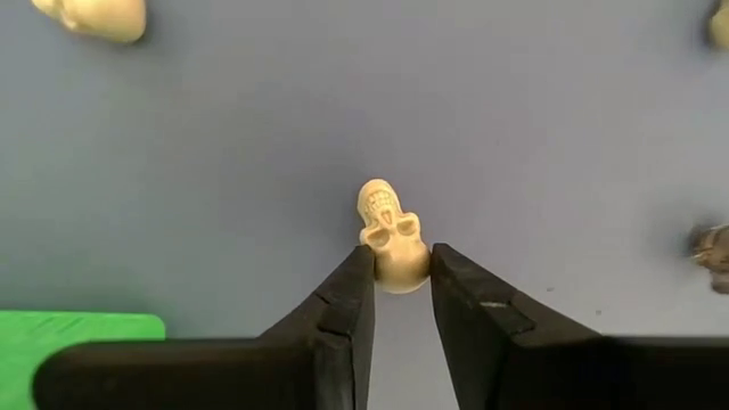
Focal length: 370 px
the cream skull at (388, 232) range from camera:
10.8 centimeters
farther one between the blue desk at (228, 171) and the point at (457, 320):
the blue desk at (228, 171)
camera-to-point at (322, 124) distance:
11.0 centimeters
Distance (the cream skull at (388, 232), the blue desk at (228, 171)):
5.0 centimeters
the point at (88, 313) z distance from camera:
10.7 centimeters
